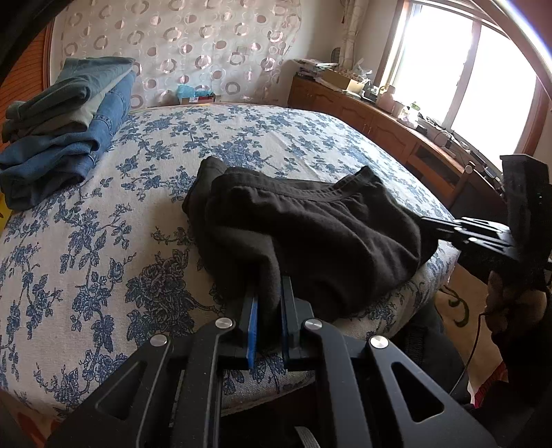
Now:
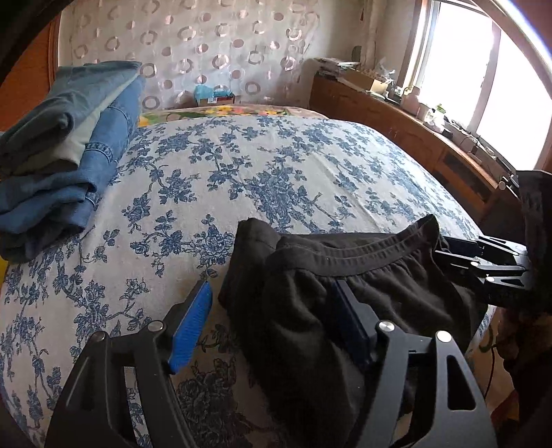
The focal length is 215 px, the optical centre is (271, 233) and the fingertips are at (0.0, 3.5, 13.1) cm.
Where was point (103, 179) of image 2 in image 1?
[104, 141]
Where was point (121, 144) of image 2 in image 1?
[118, 121]
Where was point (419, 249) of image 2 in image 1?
[359, 192]
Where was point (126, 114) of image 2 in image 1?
[122, 98]
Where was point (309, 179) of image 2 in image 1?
[264, 147]
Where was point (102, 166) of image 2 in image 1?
[104, 131]
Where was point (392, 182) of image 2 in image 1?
[342, 153]
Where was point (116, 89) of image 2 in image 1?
[116, 78]
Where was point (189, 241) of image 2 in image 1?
[165, 180]
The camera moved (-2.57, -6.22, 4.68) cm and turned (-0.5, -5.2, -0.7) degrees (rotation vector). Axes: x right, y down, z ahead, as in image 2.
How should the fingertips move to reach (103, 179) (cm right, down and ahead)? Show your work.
Match in image 1: (104, 141)
Lens distortion: too large to triangulate
Depth ≈ 15.1 cm
Right of the camera ≈ -15.8 cm
Down from the camera ≈ -5.1 cm
Offset = (right, down, depth) - fingertips = (-15.8, -5.1, 15.1) - (0.0, 3.5, 13.1) = (-15.8, -8.6, 2.0) cm
Between the fingers? no
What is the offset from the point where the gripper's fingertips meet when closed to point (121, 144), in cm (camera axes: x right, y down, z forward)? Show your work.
Match in image 1: (118, 121)
Lens distortion: too large to triangulate
Depth ≈ 18.1 cm
Right of the camera ≈ -16.7 cm
Down from the camera ≈ -9.9 cm
Offset = (right, down, depth) - fingertips = (-16.7, -9.9, 18.1) - (0.0, 3.5, 13.1) = (-16.7, -13.4, 5.0) cm
Between the fingers? no
